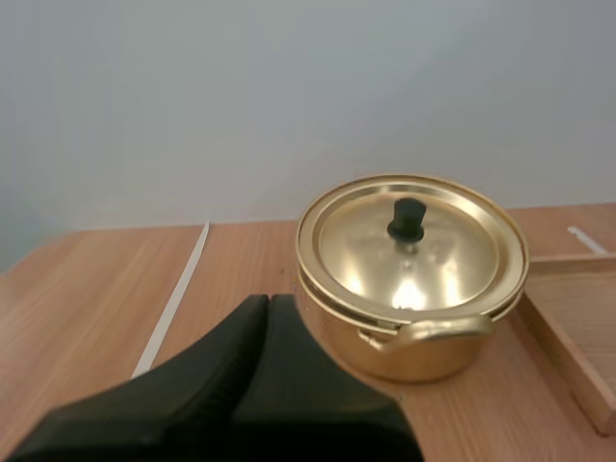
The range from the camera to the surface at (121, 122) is forty-four centimetres.
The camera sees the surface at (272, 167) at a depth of forty-seven centimetres.
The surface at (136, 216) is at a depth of fifty centimetres.
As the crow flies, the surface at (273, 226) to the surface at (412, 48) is twenty-seven centimetres.
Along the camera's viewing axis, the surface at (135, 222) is fifty-one centimetres out.
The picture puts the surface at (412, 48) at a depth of forty centimetres.
